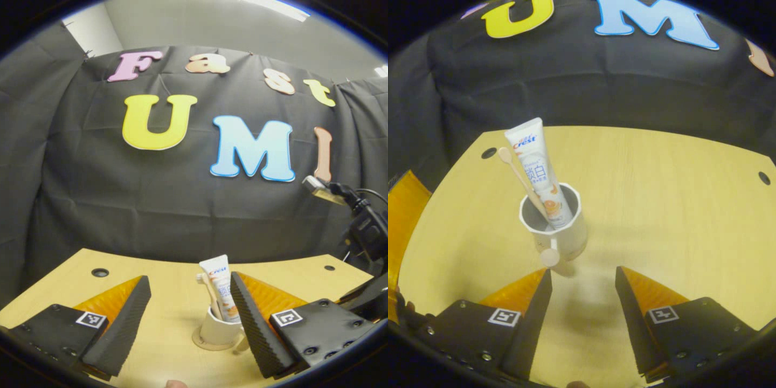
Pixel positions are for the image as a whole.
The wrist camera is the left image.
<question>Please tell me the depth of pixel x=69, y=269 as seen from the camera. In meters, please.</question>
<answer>Roughly 0.409 m from the viewpoint.</answer>
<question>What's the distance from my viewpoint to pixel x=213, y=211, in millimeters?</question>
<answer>Roughly 755 mm from the viewpoint.</answer>
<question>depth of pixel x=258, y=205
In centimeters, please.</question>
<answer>It's 76.2 cm away.</answer>
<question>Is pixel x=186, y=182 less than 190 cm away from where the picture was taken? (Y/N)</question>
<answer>Y</answer>
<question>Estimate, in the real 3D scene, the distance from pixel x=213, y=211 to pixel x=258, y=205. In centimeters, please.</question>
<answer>The distance is about 21.5 cm.</answer>
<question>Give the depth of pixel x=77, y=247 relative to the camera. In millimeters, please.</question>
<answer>About 704 mm.</answer>
